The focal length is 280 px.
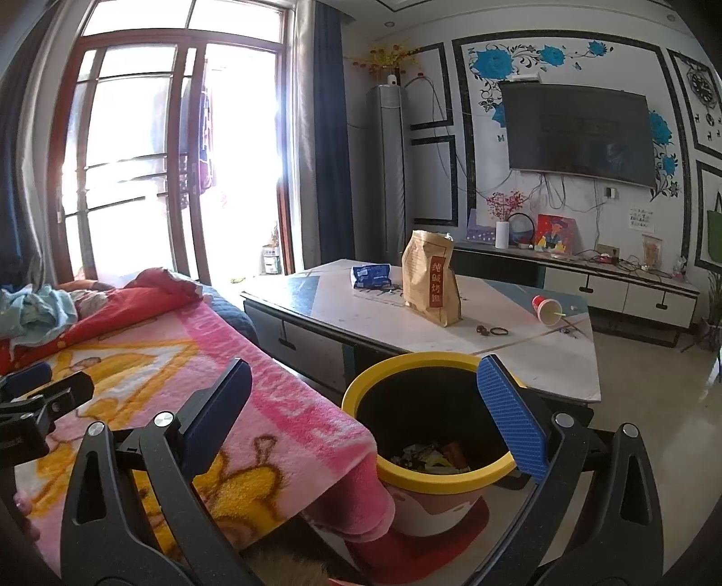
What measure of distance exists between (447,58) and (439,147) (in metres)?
0.932

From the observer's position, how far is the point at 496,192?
6.414ft

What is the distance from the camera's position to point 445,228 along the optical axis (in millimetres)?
2357

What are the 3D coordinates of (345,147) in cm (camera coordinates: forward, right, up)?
(203.2, -12.1, 112.0)

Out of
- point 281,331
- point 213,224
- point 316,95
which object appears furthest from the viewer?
point 213,224

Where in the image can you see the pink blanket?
(288, 406)

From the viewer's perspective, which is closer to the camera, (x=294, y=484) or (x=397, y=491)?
(x=294, y=484)

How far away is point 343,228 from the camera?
7.124 feet

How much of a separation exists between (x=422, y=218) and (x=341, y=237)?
808 millimetres

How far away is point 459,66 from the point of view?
5.796 ft

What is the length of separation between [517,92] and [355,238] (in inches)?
73.18

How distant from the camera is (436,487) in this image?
0.221 meters

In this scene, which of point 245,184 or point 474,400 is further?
point 245,184

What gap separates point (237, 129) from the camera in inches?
82.95

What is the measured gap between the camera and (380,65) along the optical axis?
201.5 cm

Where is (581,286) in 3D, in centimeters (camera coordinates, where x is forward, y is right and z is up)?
(136.7, 141.2, 0.2)

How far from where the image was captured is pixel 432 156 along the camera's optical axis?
2.224 m

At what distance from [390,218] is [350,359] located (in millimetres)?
1703

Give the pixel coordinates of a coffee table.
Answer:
(564, 361)
